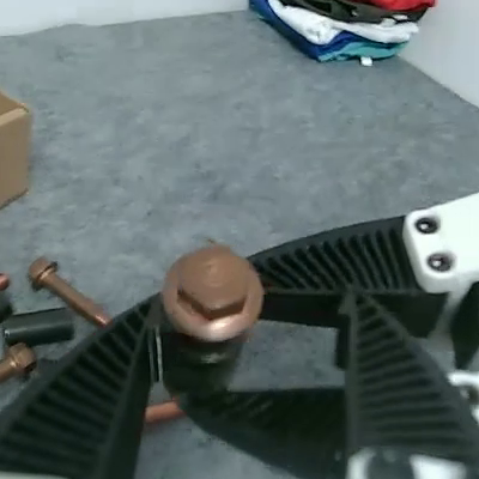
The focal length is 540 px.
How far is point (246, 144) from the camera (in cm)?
48.4
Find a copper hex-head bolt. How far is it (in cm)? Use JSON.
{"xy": [212, 295], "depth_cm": 11.5}
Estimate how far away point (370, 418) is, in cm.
9.3
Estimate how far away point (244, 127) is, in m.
0.503
